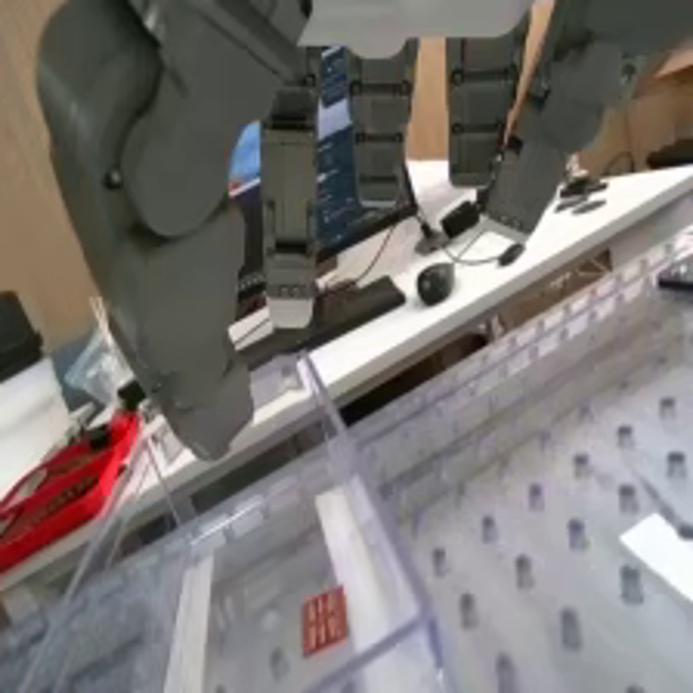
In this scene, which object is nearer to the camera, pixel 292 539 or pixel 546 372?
pixel 292 539

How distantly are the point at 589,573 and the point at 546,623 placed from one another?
22 millimetres

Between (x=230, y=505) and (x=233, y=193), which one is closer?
(x=230, y=505)

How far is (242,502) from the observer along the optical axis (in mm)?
266

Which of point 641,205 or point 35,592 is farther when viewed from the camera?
point 641,205

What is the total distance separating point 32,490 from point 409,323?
64.6 cm

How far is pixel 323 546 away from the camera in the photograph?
21.2 cm

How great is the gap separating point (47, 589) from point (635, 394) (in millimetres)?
686

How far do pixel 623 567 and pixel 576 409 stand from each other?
89mm

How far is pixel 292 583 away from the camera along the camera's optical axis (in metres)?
0.20

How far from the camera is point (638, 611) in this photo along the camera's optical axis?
130 mm

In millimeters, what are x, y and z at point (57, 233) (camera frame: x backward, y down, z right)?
(-2230, -448, -1558)

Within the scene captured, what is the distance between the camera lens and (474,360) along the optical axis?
1.038 feet

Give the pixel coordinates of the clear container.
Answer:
(375, 518)

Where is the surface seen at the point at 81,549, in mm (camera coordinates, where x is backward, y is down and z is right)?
(-536, 196, -343)

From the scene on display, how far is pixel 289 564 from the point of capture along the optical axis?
211mm

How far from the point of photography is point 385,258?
1.16 m

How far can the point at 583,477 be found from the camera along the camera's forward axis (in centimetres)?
18.3
